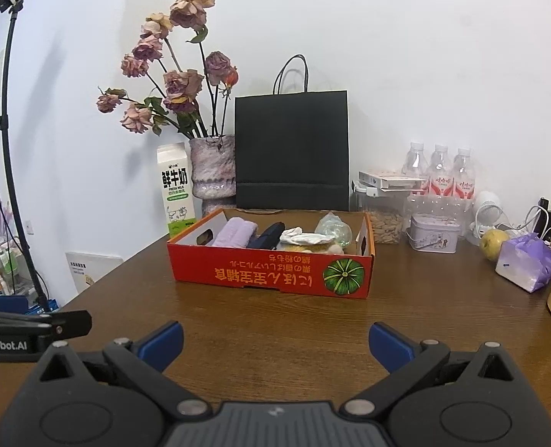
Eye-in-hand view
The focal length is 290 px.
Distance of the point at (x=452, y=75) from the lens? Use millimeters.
519mm.
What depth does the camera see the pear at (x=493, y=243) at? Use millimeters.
449mm.
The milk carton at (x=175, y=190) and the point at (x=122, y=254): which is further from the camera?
The point at (x=122, y=254).
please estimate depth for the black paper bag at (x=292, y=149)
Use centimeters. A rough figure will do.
58cm.
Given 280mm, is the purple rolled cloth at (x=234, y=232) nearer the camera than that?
Nope.
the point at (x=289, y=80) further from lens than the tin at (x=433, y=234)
Yep.
